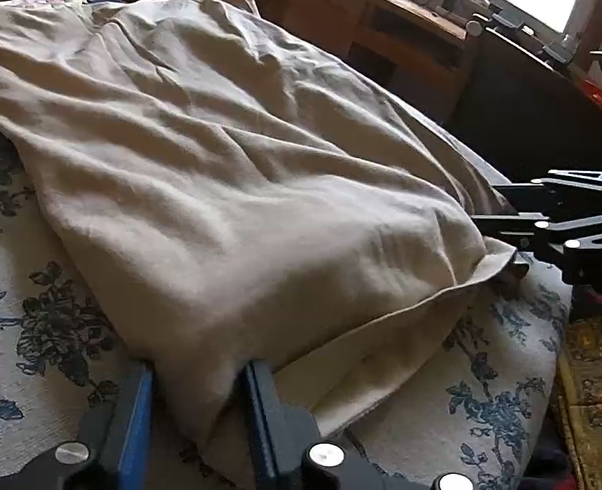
Prompt: Between the surface at column 333, row 94 and the surface at column 53, row 307, which is nearer the lens? Use a full sentence.
Response: In the comparison between the surface at column 53, row 307 and the surface at column 333, row 94, the closer to the camera is the surface at column 53, row 307.

Prompt: Estimate depth: the surface at column 216, row 341. Use a full sentence.
Response: Measured from the camera, the surface at column 216, row 341 is 11.2 cm away.

Prompt: From where this photo was taken, how far away is the surface at column 509, row 3? Use a full sentence.
Response: From where the picture was taken, the surface at column 509, row 3 is about 133.7 cm away.

Prompt: How far is the surface at column 333, row 94 located from the surface at column 509, row 420? Use a full sentence.
Response: A string stretched from the surface at column 333, row 94 to the surface at column 509, row 420 would measure 19.5 cm.

Prompt: Give me the depth of the surface at column 75, row 296. Use a full sentence.
Response: From the viewpoint of this photo, the surface at column 75, row 296 is 13.3 cm away.

